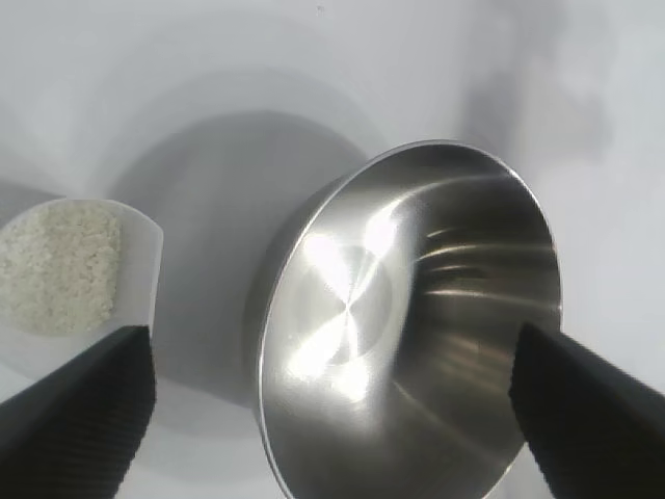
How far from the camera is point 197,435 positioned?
1.026ft

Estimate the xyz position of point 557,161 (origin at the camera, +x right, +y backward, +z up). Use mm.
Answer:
(182, -449, 62)

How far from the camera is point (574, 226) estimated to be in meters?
0.459

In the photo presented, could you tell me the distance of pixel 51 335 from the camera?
267mm

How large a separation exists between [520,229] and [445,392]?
0.111 m

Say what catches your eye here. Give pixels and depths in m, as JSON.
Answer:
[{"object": "table", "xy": [583, 135], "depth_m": 0.465}, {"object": "rice container", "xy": [406, 322], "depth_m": 0.355}, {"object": "rice scoop", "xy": [78, 276], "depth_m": 0.259}]

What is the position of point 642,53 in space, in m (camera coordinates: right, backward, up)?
(0.286, -0.510, 0.171)

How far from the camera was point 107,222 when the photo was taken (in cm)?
27.0

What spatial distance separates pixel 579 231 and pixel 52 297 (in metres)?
0.401

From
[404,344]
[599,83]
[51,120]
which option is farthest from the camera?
[599,83]

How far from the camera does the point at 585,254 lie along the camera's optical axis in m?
0.468

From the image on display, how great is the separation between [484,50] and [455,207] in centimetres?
15.6

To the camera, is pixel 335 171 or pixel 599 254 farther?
pixel 599 254

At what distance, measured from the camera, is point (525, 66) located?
430 mm

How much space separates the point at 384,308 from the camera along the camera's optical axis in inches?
13.90

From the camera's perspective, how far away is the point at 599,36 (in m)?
0.474

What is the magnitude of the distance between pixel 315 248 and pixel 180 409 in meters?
0.120

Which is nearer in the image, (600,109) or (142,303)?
(142,303)
